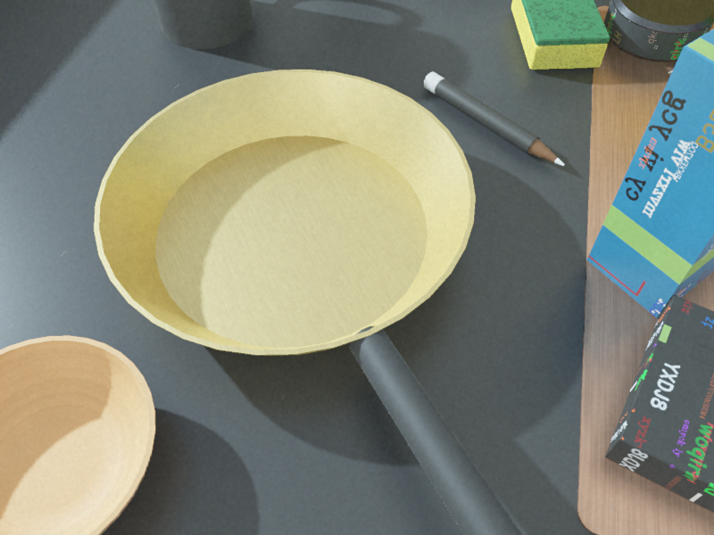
Input: From the camera's point of view, is point 603,53 more than 0.2m away?
Output: yes
Input: does the camera sit more than 0.9m from the can at pixel 658,26
Output: no
Input: How far apart, point to point, are the pan at pixel 301,237 and point 265,197?
Output: 0.046m
Input: The pan at pixel 301,237: less than 0.29m from camera?
Output: no
